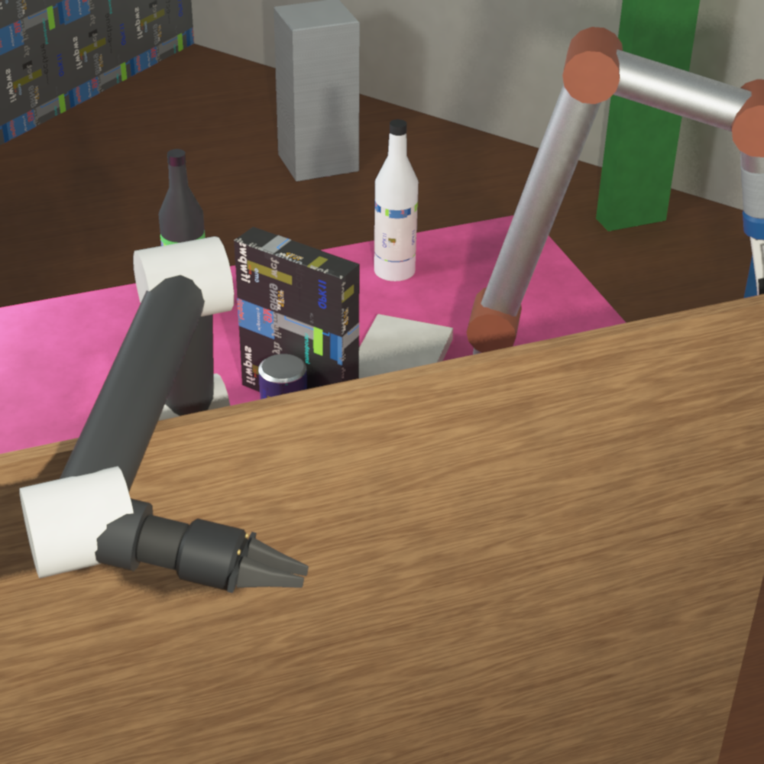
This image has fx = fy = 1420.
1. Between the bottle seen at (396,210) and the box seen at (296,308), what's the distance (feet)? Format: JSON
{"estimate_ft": 1.4}
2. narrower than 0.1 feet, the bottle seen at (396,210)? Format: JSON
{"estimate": false}
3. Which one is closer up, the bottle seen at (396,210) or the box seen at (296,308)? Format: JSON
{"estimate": "box"}
